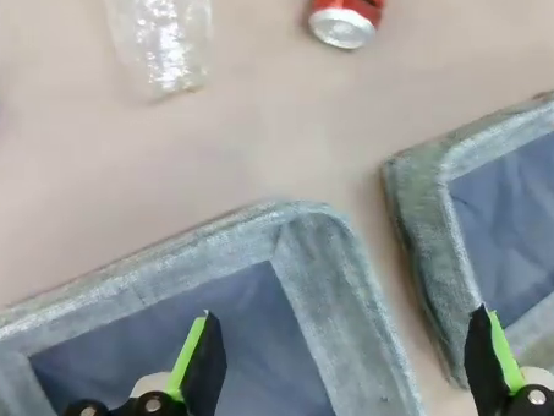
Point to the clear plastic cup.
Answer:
(158, 7)

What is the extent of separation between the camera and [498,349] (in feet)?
0.361

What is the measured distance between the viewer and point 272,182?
337 millimetres

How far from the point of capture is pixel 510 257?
0.377m

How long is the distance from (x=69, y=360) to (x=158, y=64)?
9.08 inches

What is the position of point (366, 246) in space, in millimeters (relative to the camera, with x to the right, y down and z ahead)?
(72, 31, 351)

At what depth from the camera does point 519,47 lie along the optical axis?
401 millimetres

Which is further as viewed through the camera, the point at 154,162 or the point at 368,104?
the point at 368,104

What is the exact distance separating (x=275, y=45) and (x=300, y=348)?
23.9 cm

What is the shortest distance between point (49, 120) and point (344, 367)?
296 mm

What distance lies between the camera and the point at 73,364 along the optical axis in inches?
11.47

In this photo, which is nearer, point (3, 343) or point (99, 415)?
point (99, 415)

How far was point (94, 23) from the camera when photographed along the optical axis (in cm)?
31.0

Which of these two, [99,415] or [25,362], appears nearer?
[99,415]

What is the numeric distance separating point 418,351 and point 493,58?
29.5 centimetres

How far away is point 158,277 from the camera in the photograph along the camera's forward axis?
305 millimetres

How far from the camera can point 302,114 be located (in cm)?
34.4

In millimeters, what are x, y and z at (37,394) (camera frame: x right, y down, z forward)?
(-184, 139, 282)
